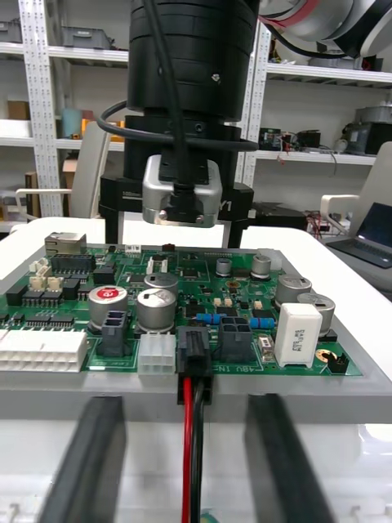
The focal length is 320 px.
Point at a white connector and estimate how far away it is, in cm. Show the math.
Location: (155, 357)
Edge pixels: (156, 333), (156, 374)
Size in the image = 374 - 333 = 41 px
Real size ≈ 1.6 cm
Distance = focal length * real size / size in the image = 320 * 1.6 / 41 = 12.5 cm
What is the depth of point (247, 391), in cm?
11.8
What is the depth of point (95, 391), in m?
0.114
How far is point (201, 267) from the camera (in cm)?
22.7
